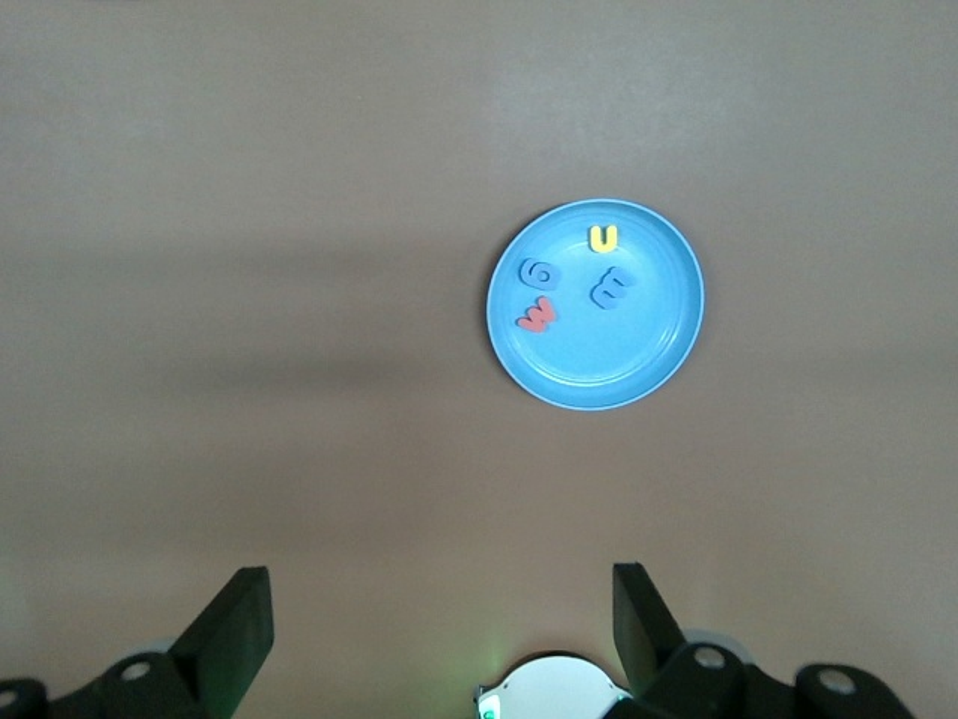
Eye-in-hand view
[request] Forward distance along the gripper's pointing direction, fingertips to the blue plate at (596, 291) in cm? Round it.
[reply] 38 centimetres.
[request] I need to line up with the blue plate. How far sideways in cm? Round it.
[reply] Right by 12 centimetres.
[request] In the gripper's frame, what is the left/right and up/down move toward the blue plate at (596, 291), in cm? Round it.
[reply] Right by 12 centimetres, up by 8 centimetres.
